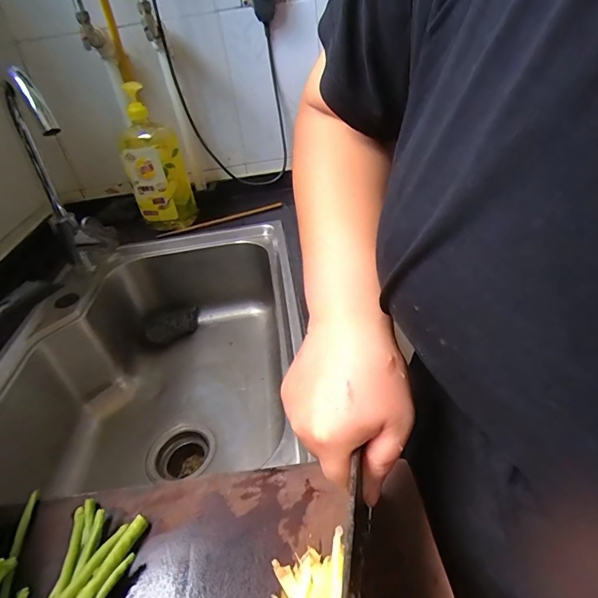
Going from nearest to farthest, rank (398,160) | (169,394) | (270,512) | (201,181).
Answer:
1. (398,160)
2. (270,512)
3. (169,394)
4. (201,181)

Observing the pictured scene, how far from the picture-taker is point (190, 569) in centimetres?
28.5

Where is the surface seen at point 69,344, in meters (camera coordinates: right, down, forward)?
(-0.374, 0.073, 0.643)

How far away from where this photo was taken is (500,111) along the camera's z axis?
0.480 feet

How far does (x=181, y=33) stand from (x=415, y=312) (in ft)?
2.658

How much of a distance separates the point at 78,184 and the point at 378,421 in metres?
1.049

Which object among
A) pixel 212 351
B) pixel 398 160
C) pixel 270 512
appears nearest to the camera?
pixel 398 160

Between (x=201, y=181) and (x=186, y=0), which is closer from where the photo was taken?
(x=186, y=0)

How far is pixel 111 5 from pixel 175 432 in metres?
0.753

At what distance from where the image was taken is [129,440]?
647mm

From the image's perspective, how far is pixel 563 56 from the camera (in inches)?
5.16

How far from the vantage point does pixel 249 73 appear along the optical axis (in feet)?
2.783

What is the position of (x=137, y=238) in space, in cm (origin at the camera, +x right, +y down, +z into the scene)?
(-33.1, -12.4, 80.9)

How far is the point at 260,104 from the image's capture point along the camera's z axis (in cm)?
88.7

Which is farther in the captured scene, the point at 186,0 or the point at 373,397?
the point at 186,0

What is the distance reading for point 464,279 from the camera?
0.536 feet

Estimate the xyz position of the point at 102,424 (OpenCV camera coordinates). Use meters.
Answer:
(-0.321, 0.206, 0.647)

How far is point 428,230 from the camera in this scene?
0.171m

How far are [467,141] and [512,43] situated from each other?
0.116ft

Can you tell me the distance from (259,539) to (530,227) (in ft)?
0.923

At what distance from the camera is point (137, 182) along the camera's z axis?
79.9cm

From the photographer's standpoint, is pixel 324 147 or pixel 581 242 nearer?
pixel 581 242

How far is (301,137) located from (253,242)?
1.580 feet
